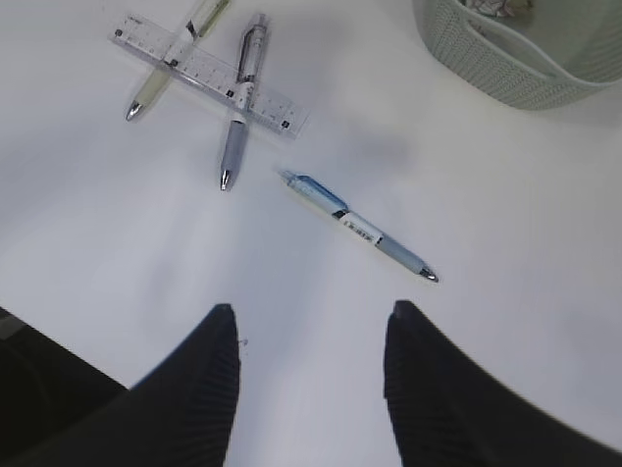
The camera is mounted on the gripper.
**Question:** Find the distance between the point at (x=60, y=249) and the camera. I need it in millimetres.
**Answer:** 368 millimetres, roughly.

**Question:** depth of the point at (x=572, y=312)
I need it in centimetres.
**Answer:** About 37.8 centimetres.

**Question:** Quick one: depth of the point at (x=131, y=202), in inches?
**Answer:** I'd say 14.7 inches.

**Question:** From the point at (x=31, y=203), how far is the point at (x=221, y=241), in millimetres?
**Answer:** About 146 millimetres apart.

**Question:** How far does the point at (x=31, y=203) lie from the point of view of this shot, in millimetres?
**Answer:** It's 371 millimetres away.

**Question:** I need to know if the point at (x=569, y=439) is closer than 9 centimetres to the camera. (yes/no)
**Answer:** Yes

